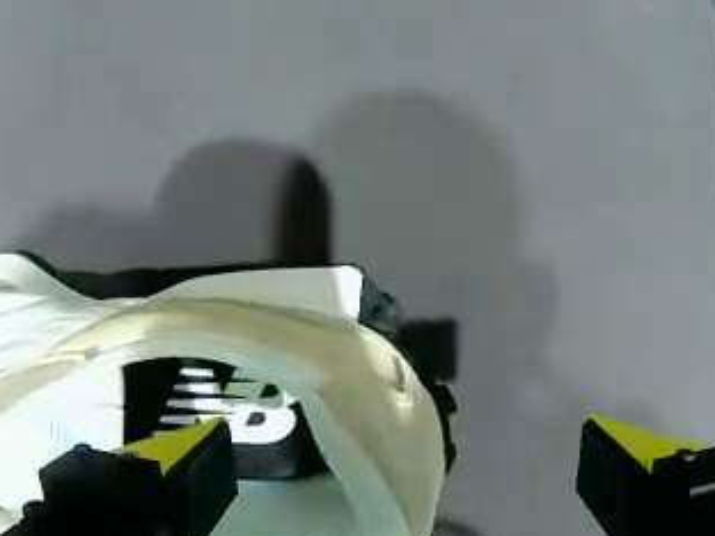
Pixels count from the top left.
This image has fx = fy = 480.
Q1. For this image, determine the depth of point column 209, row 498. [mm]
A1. 96mm

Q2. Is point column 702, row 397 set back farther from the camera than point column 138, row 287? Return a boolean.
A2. True

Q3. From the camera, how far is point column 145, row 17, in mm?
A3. 184mm

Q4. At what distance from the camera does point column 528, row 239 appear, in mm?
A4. 208mm

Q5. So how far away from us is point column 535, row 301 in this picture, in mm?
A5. 211mm

